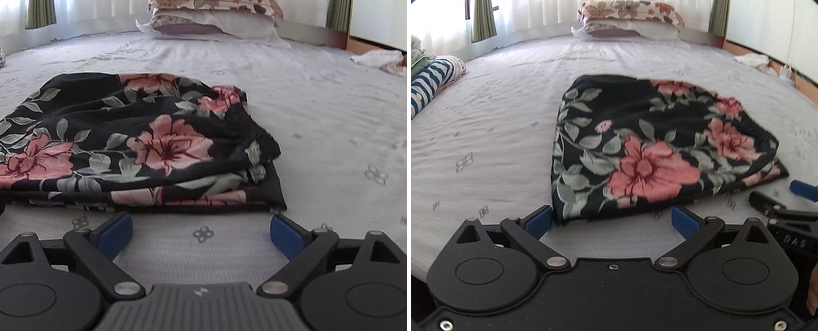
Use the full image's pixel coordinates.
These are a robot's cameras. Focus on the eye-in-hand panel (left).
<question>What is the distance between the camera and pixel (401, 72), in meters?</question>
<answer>about 0.832 meters</answer>
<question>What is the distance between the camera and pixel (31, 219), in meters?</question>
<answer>about 0.150 meters</answer>
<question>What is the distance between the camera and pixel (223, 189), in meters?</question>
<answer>about 0.179 meters</answer>
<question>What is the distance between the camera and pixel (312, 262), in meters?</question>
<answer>about 0.068 meters</answer>
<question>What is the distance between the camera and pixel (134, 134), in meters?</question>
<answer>about 0.239 meters</answer>
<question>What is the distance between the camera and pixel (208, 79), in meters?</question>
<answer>about 0.481 meters</answer>
